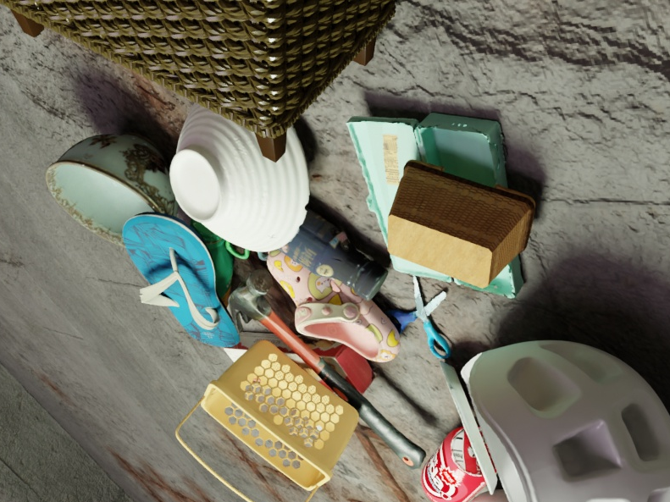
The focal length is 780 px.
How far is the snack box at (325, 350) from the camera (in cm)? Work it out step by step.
Edges: (223, 348), (371, 384)
Physical size parallel to the image plane ≈ 21.7 cm
Apparent size = √((371 − 223)² + (384 − 348)²) = 152 px
Distance = focal length × physical size ÷ apparent size = 780 × 21.7 ÷ 152 = 111.4 cm
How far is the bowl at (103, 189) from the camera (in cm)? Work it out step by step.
Edges: (60, 206), (158, 150)
Physical size parallel to the image plane ≈ 13.5 cm
Apparent size = √((158 − 60)² + (206 − 150)²) = 113 px
Distance = focal length × physical size ÷ apparent size = 780 × 13.5 ÷ 113 = 93.2 cm
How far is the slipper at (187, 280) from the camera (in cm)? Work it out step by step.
Edges: (153, 213), (200, 341)
Physical size parallel to the image plane ≈ 17.2 cm
Apparent size = √((200 − 153)² + (341 − 213)²) = 136 px
Distance = focal length × physical size ÷ apparent size = 780 × 17.2 ÷ 136 = 98.6 cm
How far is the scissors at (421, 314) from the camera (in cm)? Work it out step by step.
Edges: (413, 275), (444, 359)
Physical size parallel to the image plane ≈ 9.8 cm
Apparent size = √((444 − 413)² + (359 − 275)²) = 90 px
Distance = focal length × physical size ÷ apparent size = 780 × 9.8 ÷ 90 = 84.9 cm
